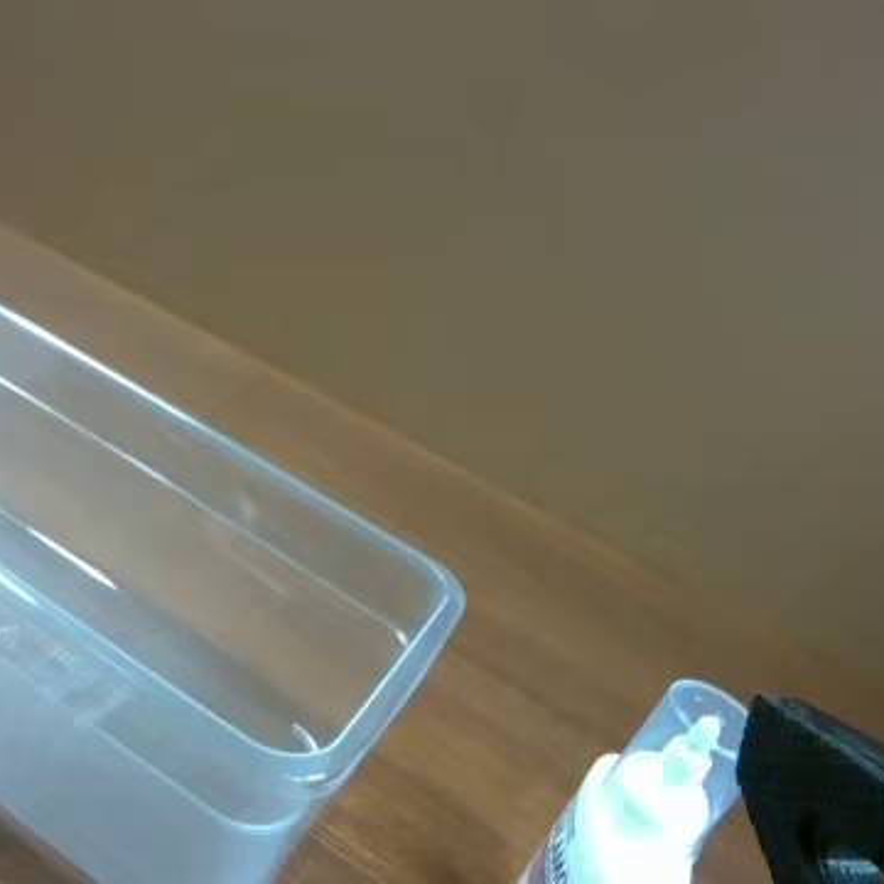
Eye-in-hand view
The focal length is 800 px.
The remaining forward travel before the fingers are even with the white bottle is 3.5 inches.
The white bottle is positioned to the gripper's right.
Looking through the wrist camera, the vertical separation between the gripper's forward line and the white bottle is 4.3 inches down.
